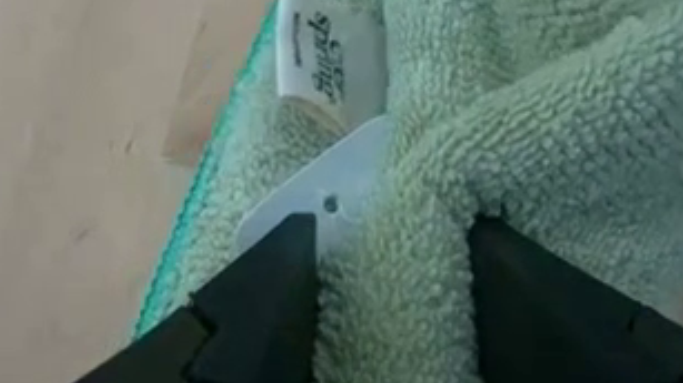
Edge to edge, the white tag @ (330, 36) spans 1.8 centimetres.
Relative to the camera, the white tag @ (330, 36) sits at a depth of 11.8 centimetres.
